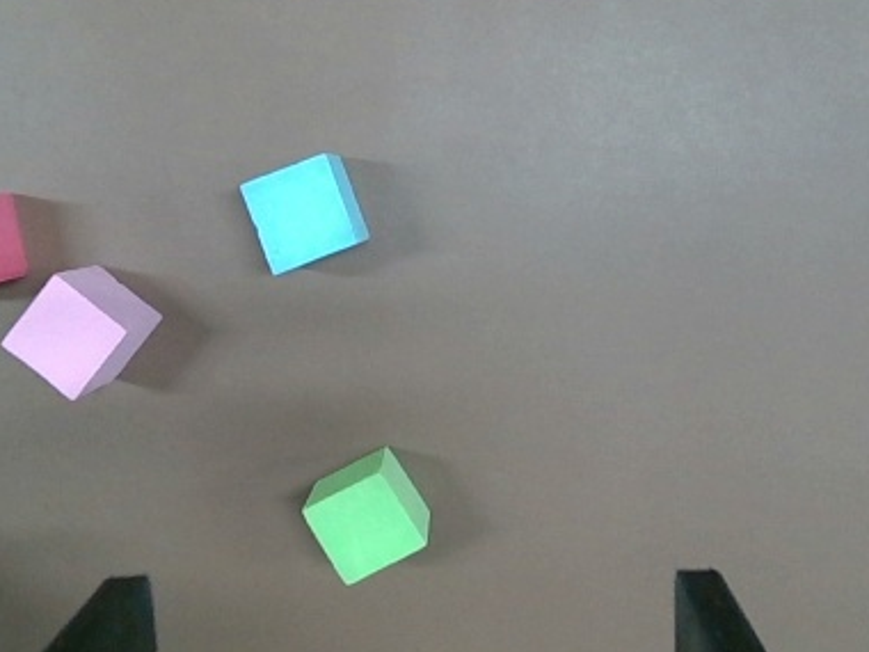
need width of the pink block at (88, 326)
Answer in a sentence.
For the pink block at (88, 326), the width is 6.9 centimeters.

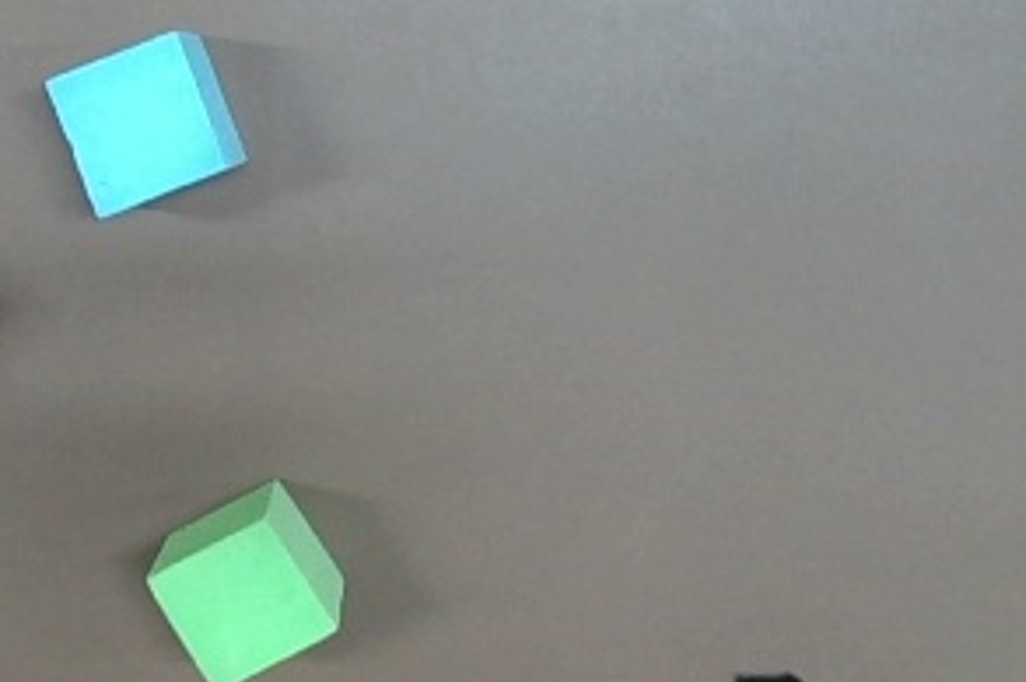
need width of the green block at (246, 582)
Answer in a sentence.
For the green block at (246, 582), the width is 7.3 centimeters.

